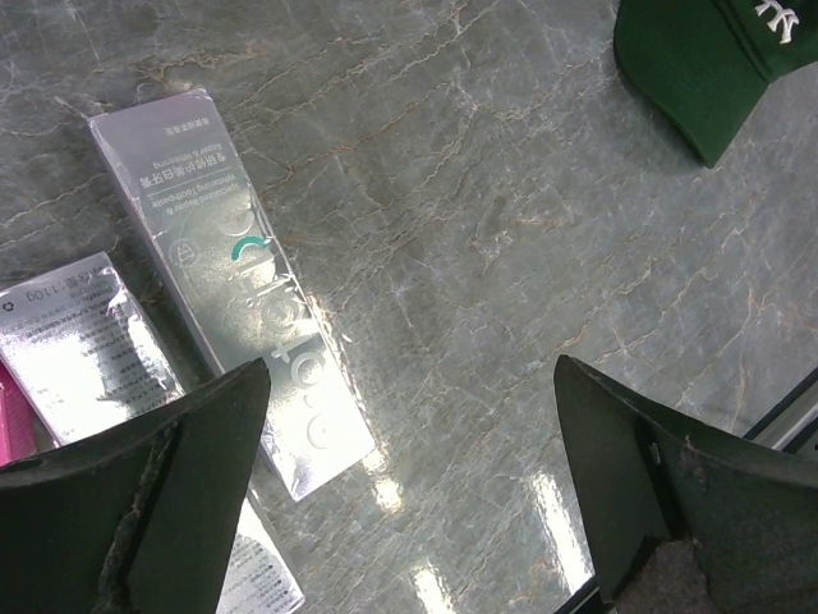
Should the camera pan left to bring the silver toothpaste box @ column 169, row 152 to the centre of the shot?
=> yes
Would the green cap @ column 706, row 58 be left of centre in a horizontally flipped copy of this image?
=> yes
